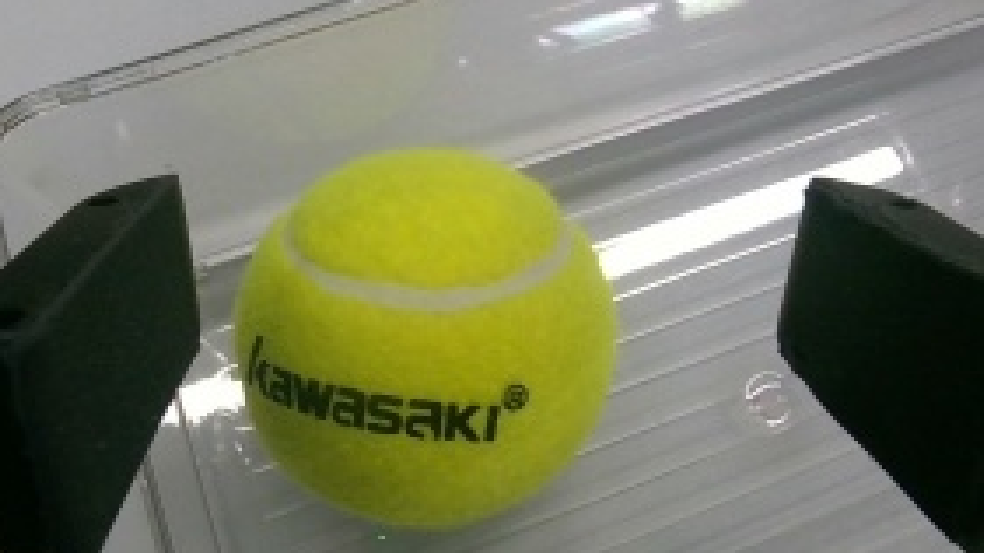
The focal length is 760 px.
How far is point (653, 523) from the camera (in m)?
0.166
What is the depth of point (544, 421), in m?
0.119
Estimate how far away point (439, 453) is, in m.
0.115
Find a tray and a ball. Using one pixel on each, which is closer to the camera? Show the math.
Tray: pixel (821, 78), depth ≈ 20.0 cm
Ball: pixel (425, 337), depth ≈ 11.2 cm
Comparison: 11.2 < 20.0
Answer: ball
